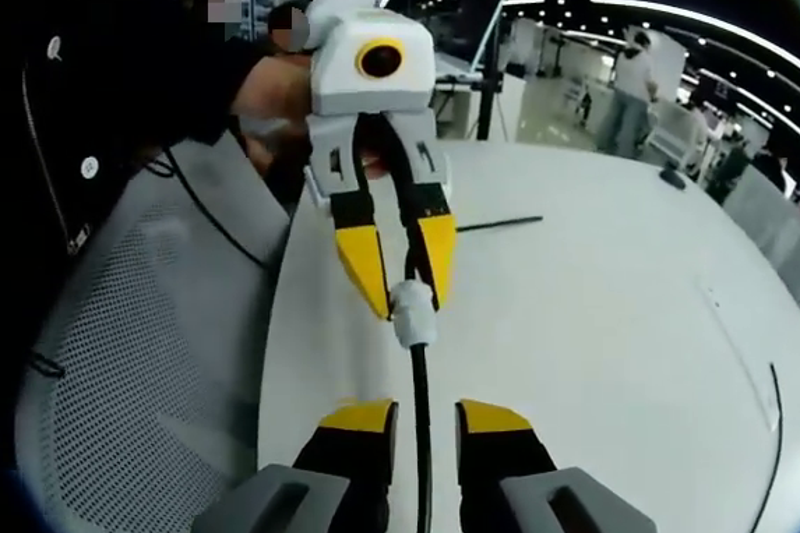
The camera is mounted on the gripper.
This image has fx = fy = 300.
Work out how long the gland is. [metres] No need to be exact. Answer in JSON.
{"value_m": 0.03}
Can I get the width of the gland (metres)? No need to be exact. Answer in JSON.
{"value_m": 0.02}
